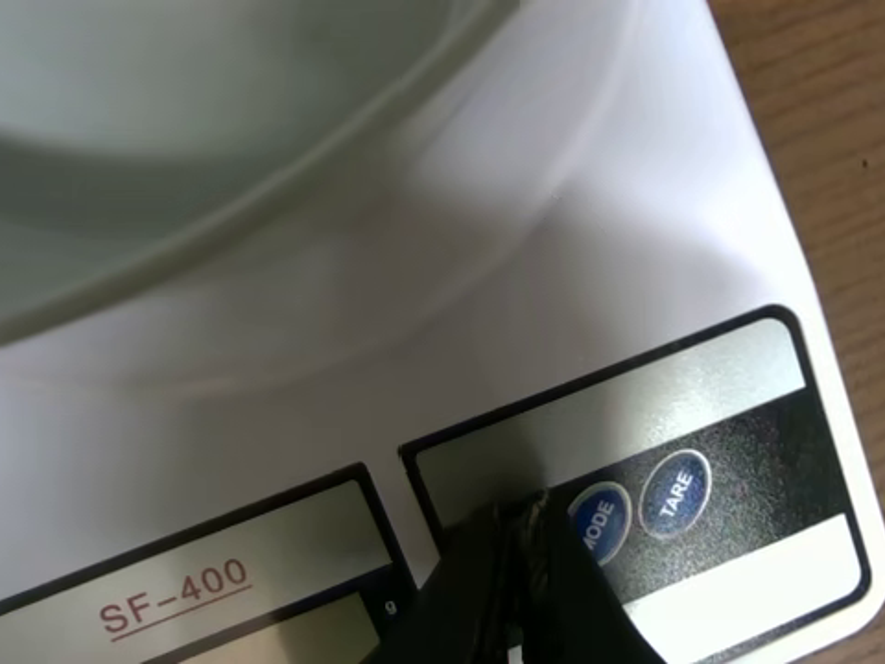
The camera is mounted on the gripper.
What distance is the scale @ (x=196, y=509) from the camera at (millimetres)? Roughly 90 millimetres.
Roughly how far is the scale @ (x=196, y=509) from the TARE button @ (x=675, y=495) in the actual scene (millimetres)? approx 75 millimetres
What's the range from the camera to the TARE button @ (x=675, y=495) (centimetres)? Close to 9.9 centimetres.
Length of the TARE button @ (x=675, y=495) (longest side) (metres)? close to 0.016 metres
